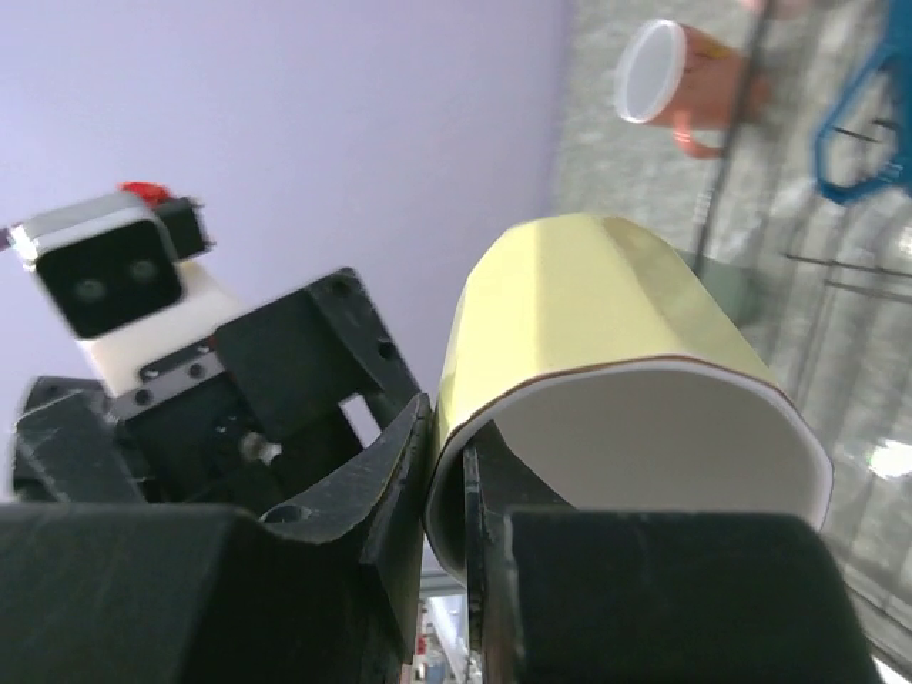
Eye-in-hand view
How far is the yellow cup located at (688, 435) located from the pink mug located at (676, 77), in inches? about 15.3 inches
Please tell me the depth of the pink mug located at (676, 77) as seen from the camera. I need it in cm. about 44.1 centimetres
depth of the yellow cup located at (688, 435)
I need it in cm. about 15.0 centimetres
